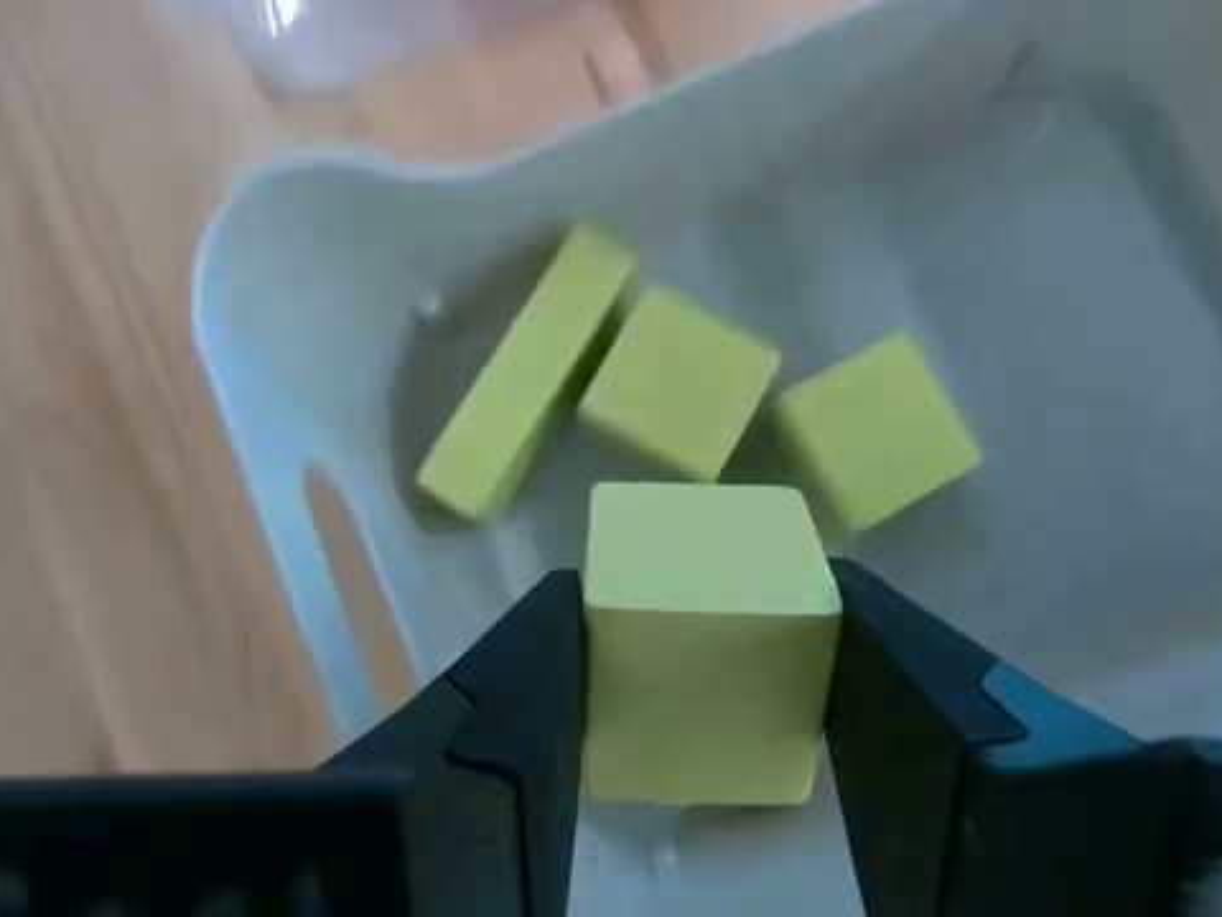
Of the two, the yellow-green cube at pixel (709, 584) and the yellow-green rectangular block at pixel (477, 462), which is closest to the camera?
The yellow-green cube
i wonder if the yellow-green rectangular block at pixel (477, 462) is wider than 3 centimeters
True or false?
False
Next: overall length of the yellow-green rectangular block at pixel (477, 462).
~6.2 centimeters
